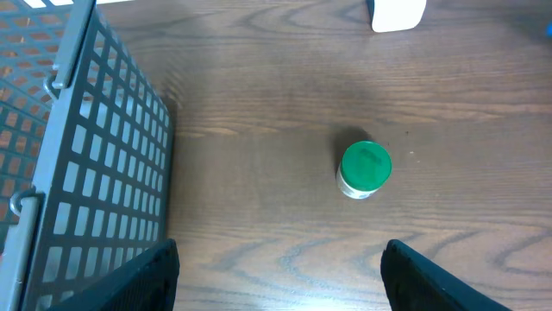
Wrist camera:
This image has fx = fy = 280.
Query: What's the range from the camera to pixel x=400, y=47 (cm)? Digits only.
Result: 51.9
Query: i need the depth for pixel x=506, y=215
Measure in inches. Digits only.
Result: 16.4
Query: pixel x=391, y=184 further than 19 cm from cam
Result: yep
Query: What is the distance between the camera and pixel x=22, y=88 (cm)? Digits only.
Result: 42.2
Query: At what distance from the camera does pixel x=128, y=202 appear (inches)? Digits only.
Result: 13.1
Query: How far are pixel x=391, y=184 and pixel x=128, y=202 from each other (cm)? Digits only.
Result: 37.5
